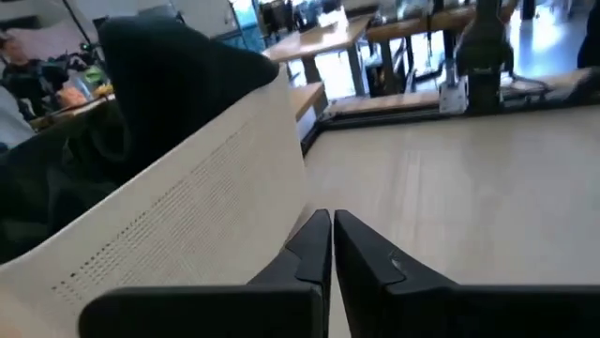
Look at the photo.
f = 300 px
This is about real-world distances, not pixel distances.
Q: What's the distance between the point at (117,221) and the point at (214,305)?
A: 20.6 centimeters
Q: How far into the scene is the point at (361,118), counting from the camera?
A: 77.3 centimeters
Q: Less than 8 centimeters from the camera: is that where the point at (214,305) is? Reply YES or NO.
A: YES
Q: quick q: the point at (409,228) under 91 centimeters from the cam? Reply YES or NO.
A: YES
